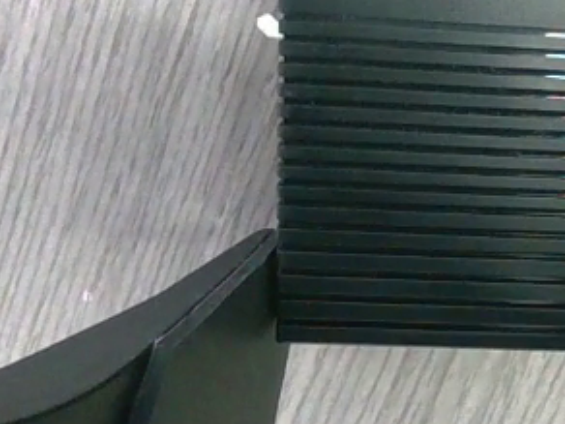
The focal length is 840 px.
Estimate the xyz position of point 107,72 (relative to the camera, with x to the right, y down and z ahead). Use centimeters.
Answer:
(-2.9, -2.4, 15.4)

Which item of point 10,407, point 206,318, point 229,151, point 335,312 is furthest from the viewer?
point 229,151

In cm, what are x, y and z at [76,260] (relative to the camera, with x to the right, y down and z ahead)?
(-3.6, 0.8, 16.7)

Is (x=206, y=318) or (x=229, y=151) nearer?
(x=206, y=318)

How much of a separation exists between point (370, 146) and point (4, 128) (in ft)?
0.233

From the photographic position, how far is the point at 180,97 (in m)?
0.154

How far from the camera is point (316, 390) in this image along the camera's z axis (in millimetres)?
171

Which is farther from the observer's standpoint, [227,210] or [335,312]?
[227,210]

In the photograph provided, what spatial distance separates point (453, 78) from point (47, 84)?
0.075 meters

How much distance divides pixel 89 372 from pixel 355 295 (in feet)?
0.154

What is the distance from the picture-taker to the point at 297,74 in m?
0.120

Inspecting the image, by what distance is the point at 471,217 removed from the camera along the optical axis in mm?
122

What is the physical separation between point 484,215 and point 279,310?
34 mm

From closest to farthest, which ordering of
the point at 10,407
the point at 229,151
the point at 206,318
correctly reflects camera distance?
the point at 10,407 → the point at 206,318 → the point at 229,151

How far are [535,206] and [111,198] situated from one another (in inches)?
3.10

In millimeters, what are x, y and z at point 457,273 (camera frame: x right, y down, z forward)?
(26, 10, 125)

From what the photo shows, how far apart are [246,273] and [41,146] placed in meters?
0.054

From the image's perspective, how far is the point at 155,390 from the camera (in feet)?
0.308

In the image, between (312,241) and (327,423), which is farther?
(327,423)

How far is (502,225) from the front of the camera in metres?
0.122

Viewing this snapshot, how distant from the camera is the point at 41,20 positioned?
0.501ft

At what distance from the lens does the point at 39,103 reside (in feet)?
0.518

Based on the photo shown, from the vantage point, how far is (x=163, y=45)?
0.151 metres
